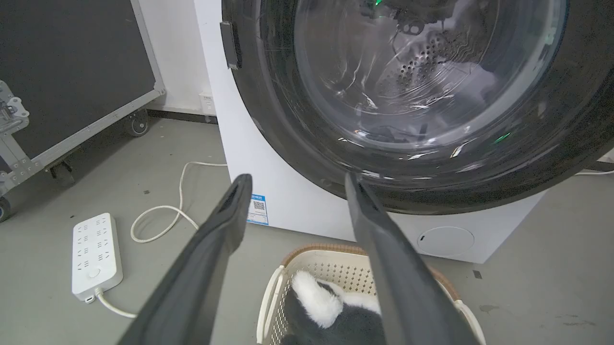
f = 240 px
Q: I want to know how far the washing machine door at [412, 96] is from the camera. Answer in m. A rough figure will do. Use a full sentence.
A: From where the picture was taken, the washing machine door at [412, 96] is about 0.37 meters away.
Q: Would you say the wheeled black case at [71, 71] sits under 1.5 meters away from the camera?
A: yes
Q: What's the camera depth reading for the surface at [64, 117]? Answer in m. A rough figure will do. Use a full sentence.
A: Relative to the camera, the surface at [64, 117] sits at a depth of 0.69 meters.
Q: Compute the norm of the vector from the wheeled black case at [71, 71] to the washing machine door at [412, 96]. Answer in m. A rough figure will do. Use a full sentence.
A: The 3D distance between the wheeled black case at [71, 71] and the washing machine door at [412, 96] comes to 0.96 meters.
Q: How far is the surface at [191, 143] from where the picture was taken? Answer in m. A rough figure will do. Use a full sentence.
A: The z-distance from the camera to the surface at [191, 143] is 0.98 meters.
Q: Check whether the distance from the camera to the surface at [459, 140] exceeds 0.8 meters.
A: no
Q: What's the depth of the surface at [123, 263] in this frame? Answer in m. A rough figure will do. Use a full sentence.
A: By my estimate, the surface at [123, 263] is 0.56 meters from the camera.
